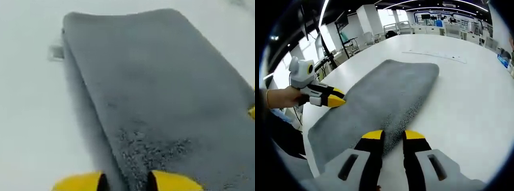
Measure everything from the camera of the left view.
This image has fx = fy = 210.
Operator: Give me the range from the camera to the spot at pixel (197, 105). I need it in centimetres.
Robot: 16.8 centimetres
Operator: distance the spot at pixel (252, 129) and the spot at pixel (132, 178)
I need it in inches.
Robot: 4.7 inches
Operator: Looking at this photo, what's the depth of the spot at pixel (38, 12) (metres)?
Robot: 0.263 metres
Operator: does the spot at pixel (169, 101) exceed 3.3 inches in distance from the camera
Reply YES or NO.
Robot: YES
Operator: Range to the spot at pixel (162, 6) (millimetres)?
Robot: 378 millimetres
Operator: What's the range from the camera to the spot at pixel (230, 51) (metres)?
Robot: 0.307 metres
